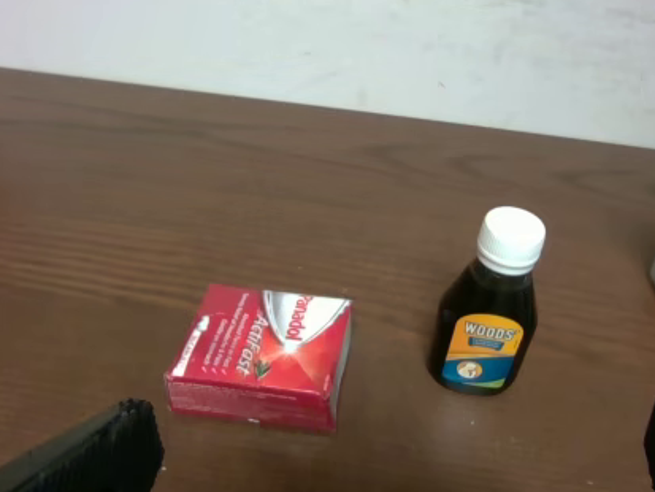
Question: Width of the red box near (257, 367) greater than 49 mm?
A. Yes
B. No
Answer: A

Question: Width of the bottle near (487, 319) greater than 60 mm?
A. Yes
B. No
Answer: B

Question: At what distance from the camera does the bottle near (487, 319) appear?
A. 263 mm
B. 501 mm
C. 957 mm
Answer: A

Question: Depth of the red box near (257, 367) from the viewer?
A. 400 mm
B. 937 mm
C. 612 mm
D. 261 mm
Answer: D

